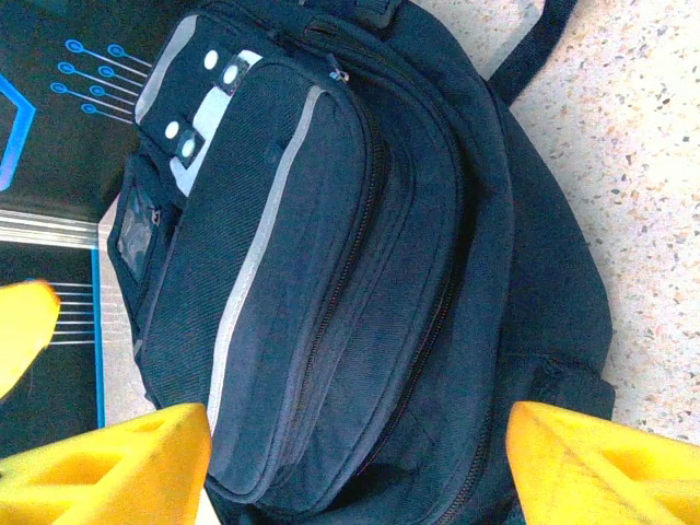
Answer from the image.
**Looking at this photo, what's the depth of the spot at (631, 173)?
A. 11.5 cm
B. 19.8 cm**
B.

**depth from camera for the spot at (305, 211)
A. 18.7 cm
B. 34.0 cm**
A.

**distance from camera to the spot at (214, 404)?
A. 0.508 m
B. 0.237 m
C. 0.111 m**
B.

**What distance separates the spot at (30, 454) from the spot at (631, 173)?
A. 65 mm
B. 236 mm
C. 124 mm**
B.

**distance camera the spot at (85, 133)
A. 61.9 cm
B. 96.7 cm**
A.

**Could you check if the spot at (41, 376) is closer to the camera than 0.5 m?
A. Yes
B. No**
B.

